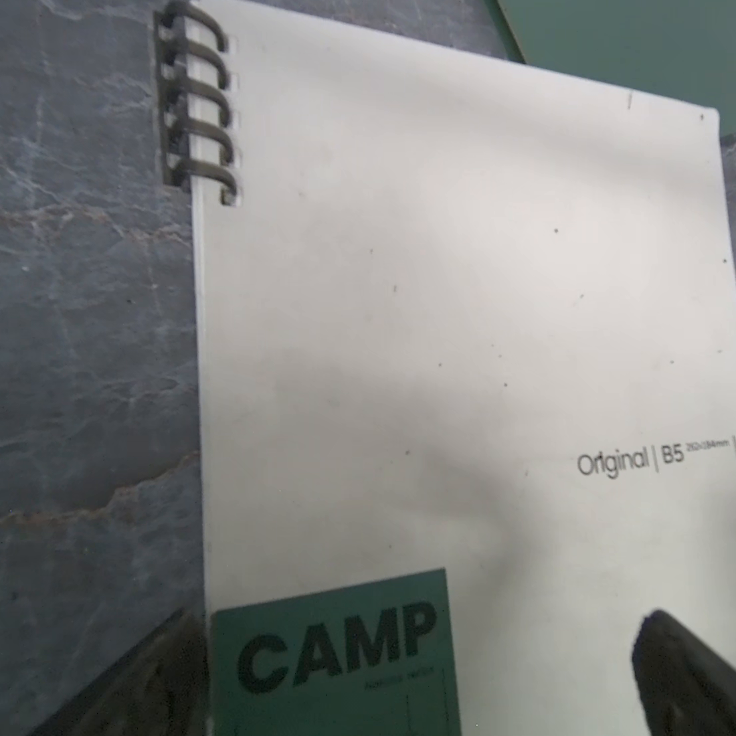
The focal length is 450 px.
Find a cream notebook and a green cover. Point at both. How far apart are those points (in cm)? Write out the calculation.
Cream notebook: at (482, 403), depth: about 13.2 cm
Green cover: at (335, 688), depth: about 10.3 cm
Gap in the image plane: about 7.0 cm
Depth gap = 13.2 - 10.3 = 2.9 cm
Total distance = sqrt(gap in the image plane^2 + depth gap^2) = sqrt(7.0^2 + 2.9^2) = 7.6 cm
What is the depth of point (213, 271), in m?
0.113
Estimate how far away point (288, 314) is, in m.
0.117
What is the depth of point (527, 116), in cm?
15.7
